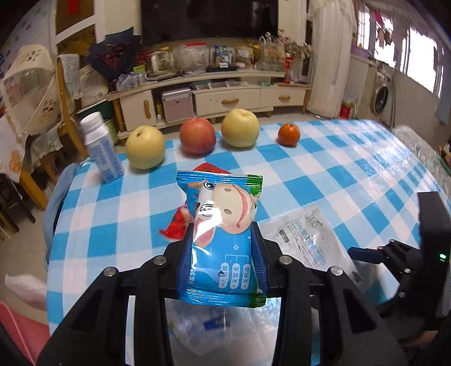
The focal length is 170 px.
If the small orange at pixel [289, 135] is pushed straight away from the red apple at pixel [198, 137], which way does the small orange at pixel [289, 135] slide in the image, right or left?
right

Tracing a straight line with your finger from the red apple toward the small orange at pixel [289, 135], do you move left or right?
right

